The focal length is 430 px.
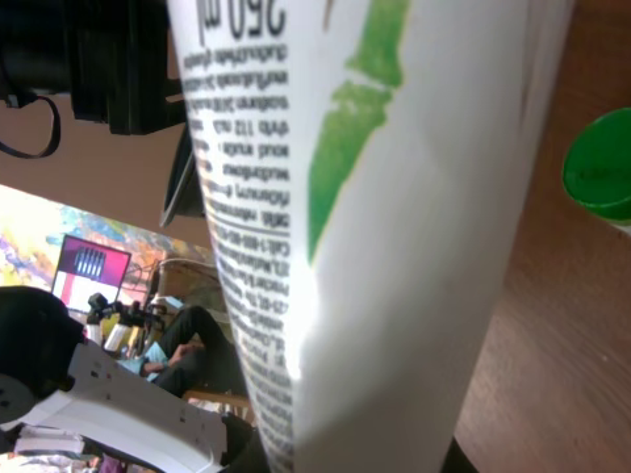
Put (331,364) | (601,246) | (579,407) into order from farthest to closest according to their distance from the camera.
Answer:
(601,246) > (579,407) > (331,364)

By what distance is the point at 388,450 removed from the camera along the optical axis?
0.198 ft

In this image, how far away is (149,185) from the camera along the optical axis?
0.986m

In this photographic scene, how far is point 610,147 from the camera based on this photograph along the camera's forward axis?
250 millimetres

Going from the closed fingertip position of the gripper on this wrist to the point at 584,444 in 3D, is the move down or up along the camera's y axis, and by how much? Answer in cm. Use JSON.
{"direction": "down", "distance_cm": 11.3}

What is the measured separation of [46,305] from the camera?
372mm

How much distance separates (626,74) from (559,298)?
0.668 feet

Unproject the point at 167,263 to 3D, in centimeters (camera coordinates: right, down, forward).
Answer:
(-83.9, 15.4, 251.5)

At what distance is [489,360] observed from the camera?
1.245 feet

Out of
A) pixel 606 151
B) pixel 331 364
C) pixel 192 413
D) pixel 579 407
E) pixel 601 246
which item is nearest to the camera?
pixel 331 364

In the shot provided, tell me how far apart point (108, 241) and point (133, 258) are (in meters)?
0.164

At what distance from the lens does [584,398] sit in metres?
0.296

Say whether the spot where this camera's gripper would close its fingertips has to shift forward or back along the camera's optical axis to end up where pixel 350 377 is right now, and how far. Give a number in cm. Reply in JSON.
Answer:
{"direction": "back", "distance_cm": 3.2}

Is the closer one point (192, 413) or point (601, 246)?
point (601, 246)

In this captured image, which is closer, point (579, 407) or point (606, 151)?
point (606, 151)

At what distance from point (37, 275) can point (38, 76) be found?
246.8cm

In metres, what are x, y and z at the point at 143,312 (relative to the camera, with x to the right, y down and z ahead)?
(-0.823, 0.365, 2.130)

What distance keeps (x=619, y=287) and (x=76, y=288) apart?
2.564m

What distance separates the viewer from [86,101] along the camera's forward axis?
0.221 metres

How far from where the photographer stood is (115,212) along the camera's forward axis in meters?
0.983

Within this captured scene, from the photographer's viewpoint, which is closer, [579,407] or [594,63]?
[579,407]

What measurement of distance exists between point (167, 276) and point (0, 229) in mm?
821

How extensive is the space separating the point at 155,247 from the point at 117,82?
99.41 inches

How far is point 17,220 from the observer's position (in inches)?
90.12

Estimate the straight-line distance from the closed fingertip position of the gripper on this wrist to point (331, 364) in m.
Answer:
0.037

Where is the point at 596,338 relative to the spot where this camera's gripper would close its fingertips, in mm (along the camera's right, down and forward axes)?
(202, 42, 206)

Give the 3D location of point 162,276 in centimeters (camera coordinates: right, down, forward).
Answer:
(-83.0, 21.9, 240.4)
